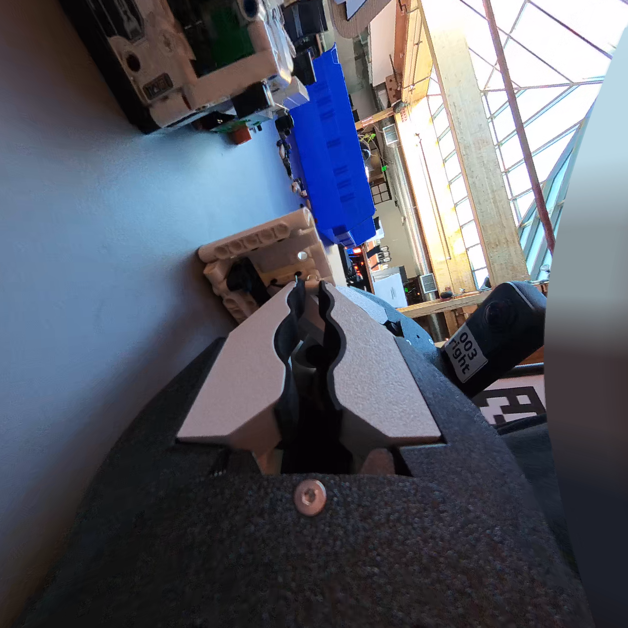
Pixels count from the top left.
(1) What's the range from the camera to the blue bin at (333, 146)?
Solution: The blue bin at (333, 146) sits about 451 mm away.
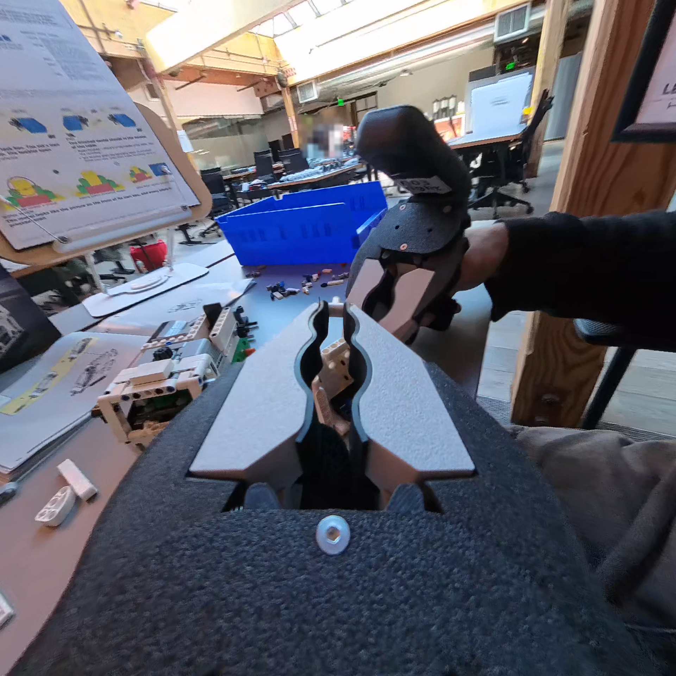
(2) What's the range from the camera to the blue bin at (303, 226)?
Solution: The blue bin at (303, 226) sits about 495 mm away.
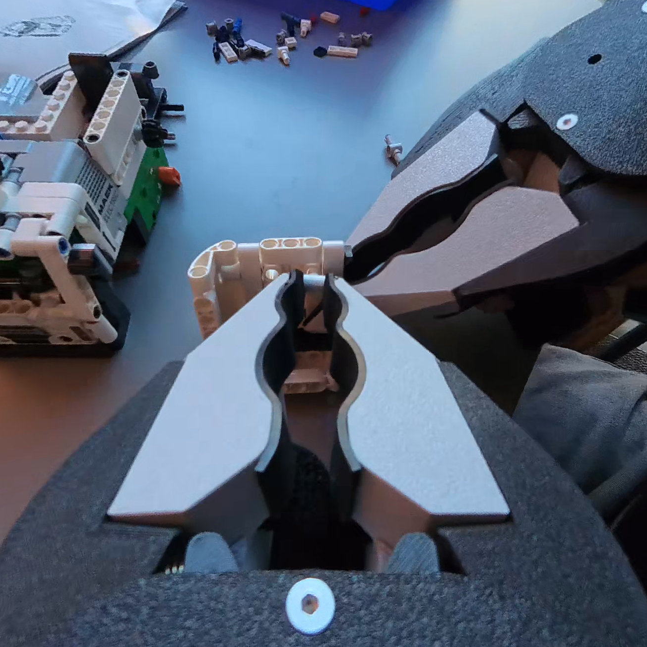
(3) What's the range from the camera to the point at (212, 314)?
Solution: The point at (212, 314) sits about 145 mm away.
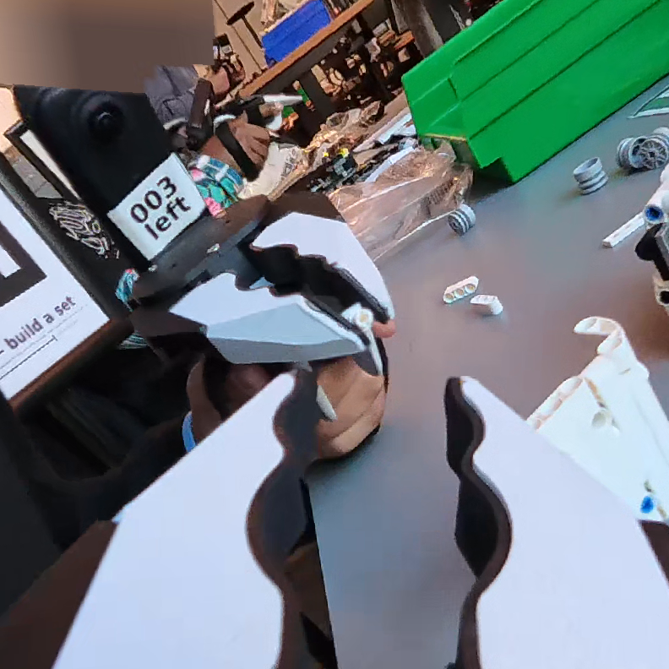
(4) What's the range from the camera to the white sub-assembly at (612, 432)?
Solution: The white sub-assembly at (612, 432) sits about 172 mm away.
